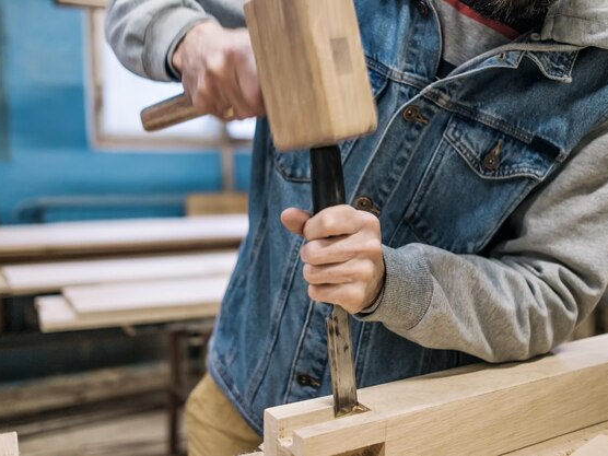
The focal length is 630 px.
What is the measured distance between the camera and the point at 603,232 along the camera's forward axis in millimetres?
778

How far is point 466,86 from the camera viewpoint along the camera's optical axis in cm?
76

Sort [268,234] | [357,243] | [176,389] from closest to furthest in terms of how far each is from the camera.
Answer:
[357,243], [268,234], [176,389]

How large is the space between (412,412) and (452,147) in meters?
0.33

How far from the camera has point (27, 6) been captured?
3.31 metres

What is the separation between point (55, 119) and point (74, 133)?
12 cm

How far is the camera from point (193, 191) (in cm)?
380

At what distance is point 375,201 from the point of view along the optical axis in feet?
2.67

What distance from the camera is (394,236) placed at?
0.83m

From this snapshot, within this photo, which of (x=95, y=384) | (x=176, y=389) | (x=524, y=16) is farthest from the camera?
(x=95, y=384)

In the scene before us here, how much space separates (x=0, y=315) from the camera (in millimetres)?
3050

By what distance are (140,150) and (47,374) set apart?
1.32m

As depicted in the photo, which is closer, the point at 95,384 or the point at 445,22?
the point at 445,22

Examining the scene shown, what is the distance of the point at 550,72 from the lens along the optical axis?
75 centimetres

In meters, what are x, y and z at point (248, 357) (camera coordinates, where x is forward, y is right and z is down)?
(0.94, -0.08, 0.19)

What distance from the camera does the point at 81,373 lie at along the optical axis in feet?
11.3

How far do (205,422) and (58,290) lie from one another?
1.57 meters

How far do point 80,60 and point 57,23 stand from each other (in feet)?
0.71

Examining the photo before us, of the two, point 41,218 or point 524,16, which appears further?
point 41,218

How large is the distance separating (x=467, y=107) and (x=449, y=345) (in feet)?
0.94

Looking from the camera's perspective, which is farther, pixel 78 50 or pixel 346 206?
pixel 78 50

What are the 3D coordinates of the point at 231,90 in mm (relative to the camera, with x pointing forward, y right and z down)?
(670, -77, -146)

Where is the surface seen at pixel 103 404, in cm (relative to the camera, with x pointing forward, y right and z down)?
(286, -91, 79)
